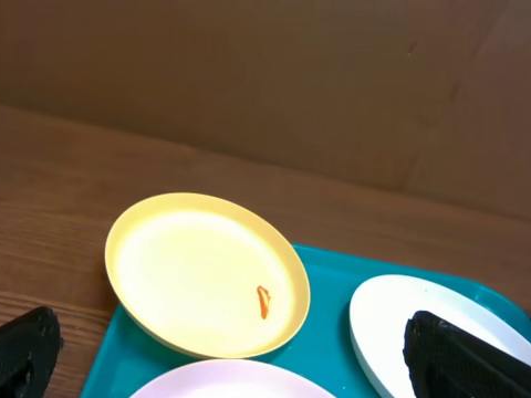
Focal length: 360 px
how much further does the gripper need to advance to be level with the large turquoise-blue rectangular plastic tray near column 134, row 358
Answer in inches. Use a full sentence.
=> The approach-axis offset between the TCP and the large turquoise-blue rectangular plastic tray near column 134, row 358 is 4 inches.
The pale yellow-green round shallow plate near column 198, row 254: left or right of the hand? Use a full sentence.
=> Compared with the jaws, the pale yellow-green round shallow plate near column 198, row 254 is off to the left.
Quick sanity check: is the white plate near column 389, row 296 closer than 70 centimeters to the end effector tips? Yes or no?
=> yes
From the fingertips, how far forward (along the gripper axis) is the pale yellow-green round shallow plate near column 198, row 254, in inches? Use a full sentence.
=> The along-axis distance from the fingertips to the pale yellow-green round shallow plate near column 198, row 254 works out to 9 inches.
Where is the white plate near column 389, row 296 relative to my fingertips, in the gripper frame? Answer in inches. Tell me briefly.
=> It's 6 inches right, 7 inches down and 8 inches forward.
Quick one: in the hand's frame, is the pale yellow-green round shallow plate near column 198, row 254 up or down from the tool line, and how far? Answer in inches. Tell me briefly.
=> Shift 5 inches down.
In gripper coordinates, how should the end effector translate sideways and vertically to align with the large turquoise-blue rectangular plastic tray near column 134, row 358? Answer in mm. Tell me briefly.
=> Shift 71 millimeters left and 145 millimeters down.
